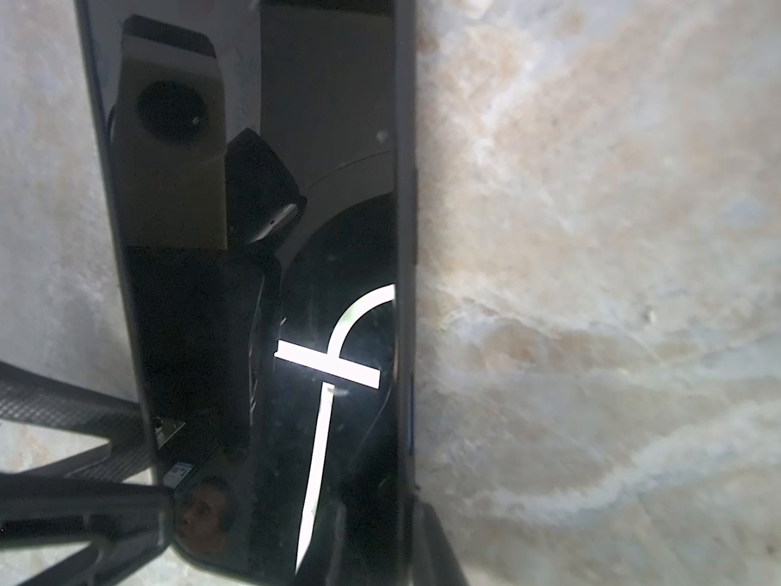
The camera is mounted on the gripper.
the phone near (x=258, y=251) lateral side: left
